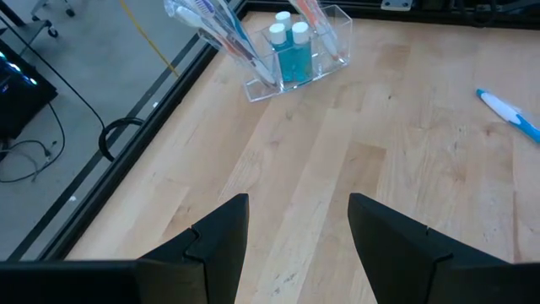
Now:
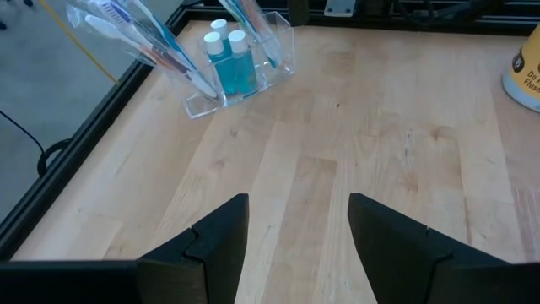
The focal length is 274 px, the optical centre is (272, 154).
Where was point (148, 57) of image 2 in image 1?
[221, 44]
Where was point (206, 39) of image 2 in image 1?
[271, 29]
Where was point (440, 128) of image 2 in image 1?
[494, 124]
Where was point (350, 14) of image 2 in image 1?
[408, 8]
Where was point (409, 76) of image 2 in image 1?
[465, 72]
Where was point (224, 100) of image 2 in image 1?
[281, 87]
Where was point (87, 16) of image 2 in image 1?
[179, 7]
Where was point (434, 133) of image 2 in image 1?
[487, 128]
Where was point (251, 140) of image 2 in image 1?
[304, 124]
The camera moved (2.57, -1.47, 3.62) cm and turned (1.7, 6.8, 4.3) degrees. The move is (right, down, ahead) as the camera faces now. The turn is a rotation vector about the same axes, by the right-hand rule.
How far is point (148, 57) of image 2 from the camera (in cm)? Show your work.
In image 1: (221, 44)
Lens distortion: small
With the camera's turn undone = (221, 44) rotated by (-1.7, -6.8, -4.3) degrees = (179, 55)
Parallax in x = 179 - 148 = 31 px
Pixels from centre = 179 - 272 = -93 px
Depth = (focal length × move right - pixels from centre × move ahead) / parallax = (274 × 2.57 - (-93) × 3.62) / 31 = (704.18 - (-336.66)) / 31 = 1040.84 / 31 = 33.6 cm
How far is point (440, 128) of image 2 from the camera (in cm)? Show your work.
In image 1: (494, 124)
Lens distortion: small
With the camera's turn undone = (494, 124) rotated by (-1.7, -6.8, -4.3) degrees = (442, 120)
Parallax in y = 120 - 128 = -8 px, too small to triangulate
Estimated depth ≈ 34.8 cm
